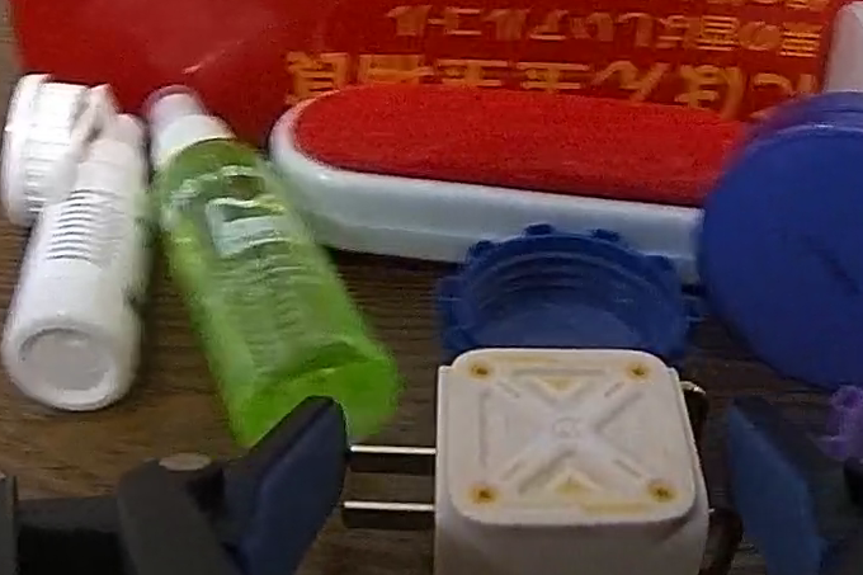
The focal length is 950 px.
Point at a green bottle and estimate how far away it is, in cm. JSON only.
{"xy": [284, 338], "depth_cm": 16.8}
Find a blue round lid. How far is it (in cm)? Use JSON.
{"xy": [848, 229], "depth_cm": 18.3}
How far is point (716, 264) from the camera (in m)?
0.195
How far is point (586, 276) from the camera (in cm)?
20.8
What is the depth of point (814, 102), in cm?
18.9
